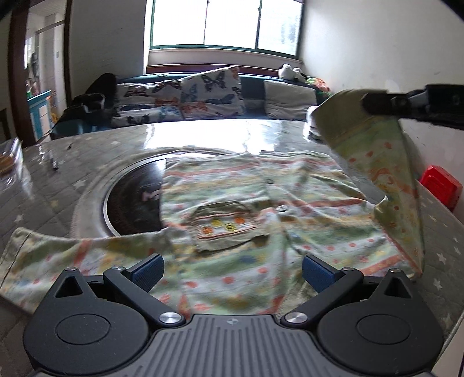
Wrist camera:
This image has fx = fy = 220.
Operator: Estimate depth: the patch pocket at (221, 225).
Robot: The depth is 25.4 cm.
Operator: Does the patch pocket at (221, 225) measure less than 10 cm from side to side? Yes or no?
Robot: Yes.
